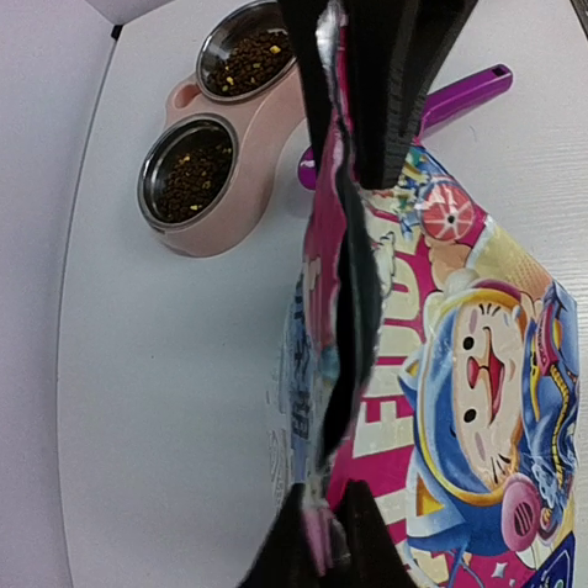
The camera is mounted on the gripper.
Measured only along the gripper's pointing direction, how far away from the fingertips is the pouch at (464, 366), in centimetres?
5.3
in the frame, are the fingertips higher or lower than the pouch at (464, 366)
lower
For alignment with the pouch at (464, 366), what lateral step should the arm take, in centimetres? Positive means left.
-4.7
